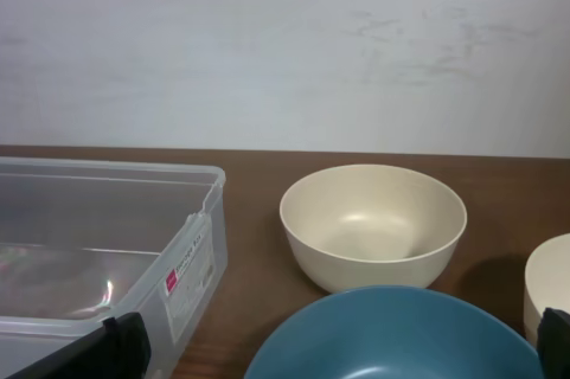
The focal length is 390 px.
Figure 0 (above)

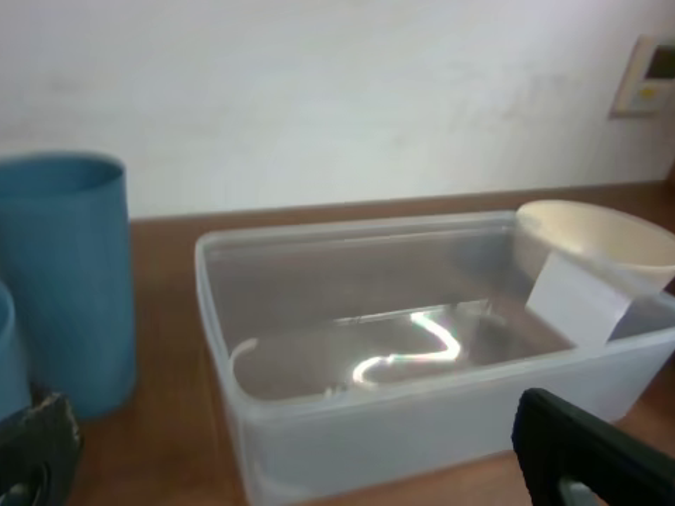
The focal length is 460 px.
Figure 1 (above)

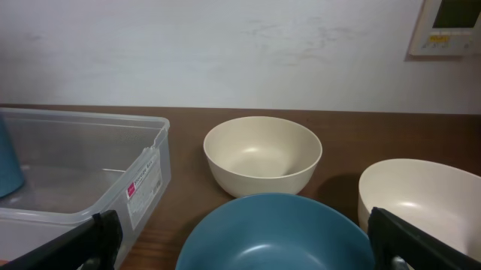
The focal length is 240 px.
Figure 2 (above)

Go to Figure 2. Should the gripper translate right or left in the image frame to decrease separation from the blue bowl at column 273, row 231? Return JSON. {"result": "right"}
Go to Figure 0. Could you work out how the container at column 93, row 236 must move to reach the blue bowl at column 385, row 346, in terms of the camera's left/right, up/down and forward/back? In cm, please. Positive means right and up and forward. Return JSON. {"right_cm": 28.6, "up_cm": -6.0, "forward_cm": -13.4}
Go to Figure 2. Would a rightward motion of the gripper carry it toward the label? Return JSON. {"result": false}
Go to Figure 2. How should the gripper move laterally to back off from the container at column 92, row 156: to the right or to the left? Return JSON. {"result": "right"}
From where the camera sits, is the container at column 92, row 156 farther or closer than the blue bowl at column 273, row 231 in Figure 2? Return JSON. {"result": "farther"}
